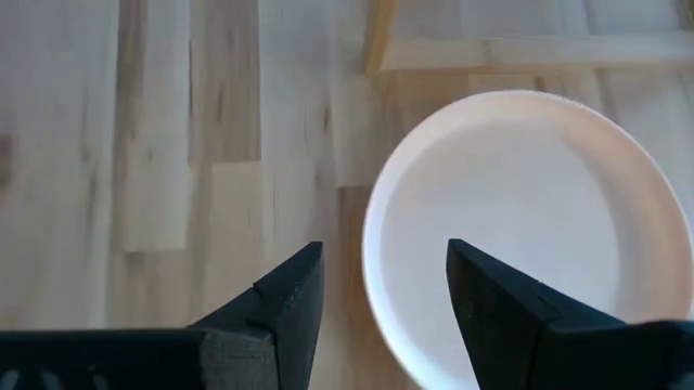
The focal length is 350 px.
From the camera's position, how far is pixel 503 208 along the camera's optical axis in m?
0.216

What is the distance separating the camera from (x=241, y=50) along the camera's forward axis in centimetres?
22.5

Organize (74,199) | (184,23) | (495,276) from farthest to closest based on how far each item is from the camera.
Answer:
(184,23) → (74,199) → (495,276)

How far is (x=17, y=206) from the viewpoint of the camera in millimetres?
200

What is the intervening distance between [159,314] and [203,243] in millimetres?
45

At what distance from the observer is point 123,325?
193 mm

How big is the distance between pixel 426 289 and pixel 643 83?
0.205m

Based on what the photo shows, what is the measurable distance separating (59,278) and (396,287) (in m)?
0.190

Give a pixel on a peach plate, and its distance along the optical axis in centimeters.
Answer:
(510, 226), 21.5 centimeters

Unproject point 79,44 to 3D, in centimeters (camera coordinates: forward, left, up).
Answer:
(21.9, 17.3, 9.5)

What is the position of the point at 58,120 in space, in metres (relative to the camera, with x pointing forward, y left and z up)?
(0.210, 0.179, 0.045)

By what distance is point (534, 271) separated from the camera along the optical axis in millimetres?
211

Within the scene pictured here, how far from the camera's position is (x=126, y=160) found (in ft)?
0.684

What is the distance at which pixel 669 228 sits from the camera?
0.220m

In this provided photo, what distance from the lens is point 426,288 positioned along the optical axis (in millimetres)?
205

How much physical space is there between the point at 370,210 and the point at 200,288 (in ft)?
0.350

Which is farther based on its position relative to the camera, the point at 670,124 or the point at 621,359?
the point at 670,124

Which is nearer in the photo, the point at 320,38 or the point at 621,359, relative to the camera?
the point at 621,359
